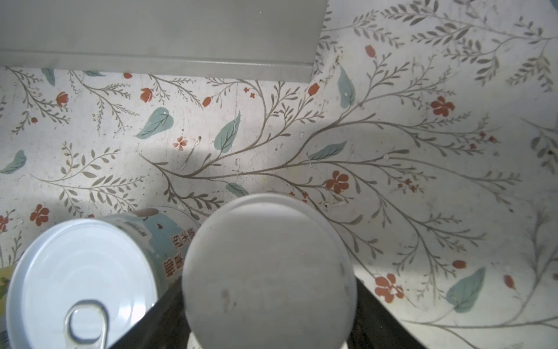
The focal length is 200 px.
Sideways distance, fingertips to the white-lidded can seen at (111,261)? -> Should be 0.073 meters to the left.
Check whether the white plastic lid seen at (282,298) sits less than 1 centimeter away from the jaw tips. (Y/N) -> N
